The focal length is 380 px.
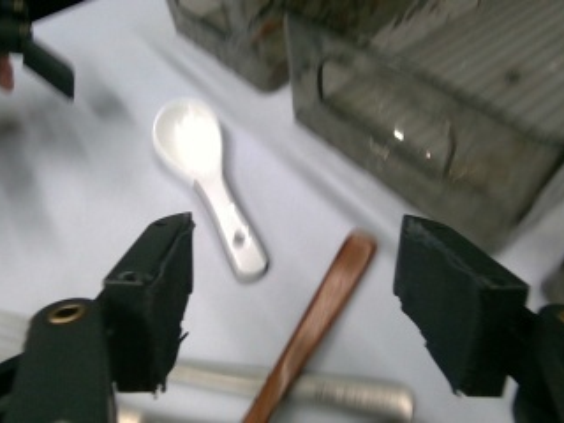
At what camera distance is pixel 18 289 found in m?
0.205

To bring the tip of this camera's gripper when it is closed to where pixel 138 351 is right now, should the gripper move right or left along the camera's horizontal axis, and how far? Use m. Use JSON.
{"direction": "left", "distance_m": 0.027}

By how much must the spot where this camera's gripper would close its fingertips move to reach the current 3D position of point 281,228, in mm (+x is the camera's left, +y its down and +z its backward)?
(2, 3, -98)

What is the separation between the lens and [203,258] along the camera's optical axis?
0.204 m

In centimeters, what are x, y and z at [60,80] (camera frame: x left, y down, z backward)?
(14.7, -8.8, -24.5)

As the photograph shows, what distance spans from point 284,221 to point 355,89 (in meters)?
0.077

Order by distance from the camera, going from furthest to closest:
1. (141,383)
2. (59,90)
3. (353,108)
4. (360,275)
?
1. (59,90)
2. (353,108)
3. (360,275)
4. (141,383)

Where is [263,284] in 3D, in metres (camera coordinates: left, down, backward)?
(0.010, 0.037, -0.191)

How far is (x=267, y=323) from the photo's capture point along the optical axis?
17.9 centimetres

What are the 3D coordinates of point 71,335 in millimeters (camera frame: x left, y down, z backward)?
(33, 20, -58)

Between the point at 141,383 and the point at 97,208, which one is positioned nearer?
the point at 141,383

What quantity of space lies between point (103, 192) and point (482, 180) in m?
0.214

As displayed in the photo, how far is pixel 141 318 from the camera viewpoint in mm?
65

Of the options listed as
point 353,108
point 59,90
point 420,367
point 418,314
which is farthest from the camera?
point 59,90

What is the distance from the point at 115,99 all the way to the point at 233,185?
14.9 cm

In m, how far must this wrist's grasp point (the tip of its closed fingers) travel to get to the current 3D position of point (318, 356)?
0.080

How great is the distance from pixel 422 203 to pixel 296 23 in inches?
4.41

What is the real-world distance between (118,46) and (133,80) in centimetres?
6.7

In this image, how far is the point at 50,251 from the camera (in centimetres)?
21.9

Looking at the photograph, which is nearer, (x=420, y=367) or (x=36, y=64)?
(x=420, y=367)

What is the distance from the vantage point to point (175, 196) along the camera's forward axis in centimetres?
23.4

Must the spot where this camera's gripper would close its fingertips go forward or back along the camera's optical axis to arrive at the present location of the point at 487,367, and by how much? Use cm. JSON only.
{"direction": "back", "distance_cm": 4.0}

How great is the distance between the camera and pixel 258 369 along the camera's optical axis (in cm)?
16.7

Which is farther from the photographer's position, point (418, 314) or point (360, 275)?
point (360, 275)

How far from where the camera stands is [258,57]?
26.3 centimetres

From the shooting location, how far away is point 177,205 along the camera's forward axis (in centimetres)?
22.9

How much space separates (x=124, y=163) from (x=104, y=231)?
5.8cm
